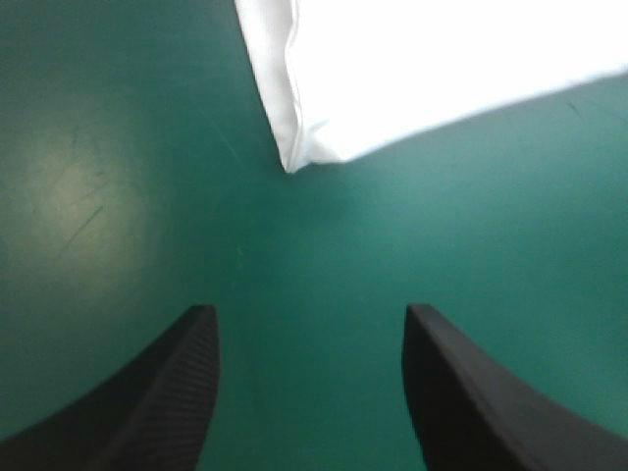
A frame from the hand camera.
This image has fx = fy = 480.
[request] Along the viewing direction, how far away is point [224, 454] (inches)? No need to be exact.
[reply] around 9 in
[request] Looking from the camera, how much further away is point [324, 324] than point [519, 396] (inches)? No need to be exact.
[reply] around 5 in
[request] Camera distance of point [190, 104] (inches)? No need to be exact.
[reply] around 7 in
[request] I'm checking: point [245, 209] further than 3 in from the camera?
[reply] yes
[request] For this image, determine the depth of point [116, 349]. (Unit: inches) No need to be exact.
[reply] around 8 in
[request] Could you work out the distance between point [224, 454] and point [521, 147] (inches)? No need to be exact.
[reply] around 7 in
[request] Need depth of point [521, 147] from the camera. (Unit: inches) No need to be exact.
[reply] around 8 in
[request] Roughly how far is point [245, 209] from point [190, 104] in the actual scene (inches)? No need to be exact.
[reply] around 2 in
